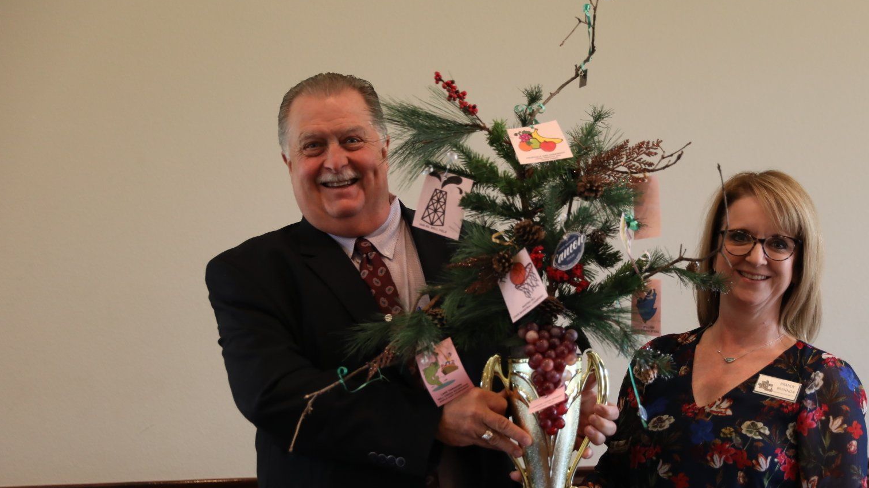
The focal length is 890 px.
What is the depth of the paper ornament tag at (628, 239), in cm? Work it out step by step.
Edge pixels: (631, 217), (629, 258)
Actual size: about 6.4 cm
Apparent size = sqrt((631 - 629)^2 + (258 - 217)^2) = 41 px
Depth = focal length * actual size / apparent size = 890 * 6.4 / 41 = 138.9 cm
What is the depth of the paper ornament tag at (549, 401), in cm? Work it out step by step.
Edge pixels: (528, 410), (566, 392)
Actual size: about 6.4 cm
Apparent size = sqrt((566 - 528)^2 + (410 - 392)^2) = 42 px
Depth = focal length * actual size / apparent size = 890 * 6.4 / 42 = 135.6 cm
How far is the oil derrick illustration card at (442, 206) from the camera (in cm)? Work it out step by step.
Edge pixels: (449, 173), (434, 233)
Actual size: about 9.8 cm
Apparent size = sqrt((449 - 434)^2 + (233 - 173)^2) = 62 px
Depth = focal length * actual size / apparent size = 890 * 9.8 / 62 = 140.7 cm
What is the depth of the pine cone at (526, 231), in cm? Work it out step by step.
Edge pixels: (513, 233), (545, 233)
Actual size: about 4.8 cm
Apparent size = 545 - 513 = 32 px
Depth = focal length * actual size / apparent size = 890 * 4.8 / 32 = 133.5 cm
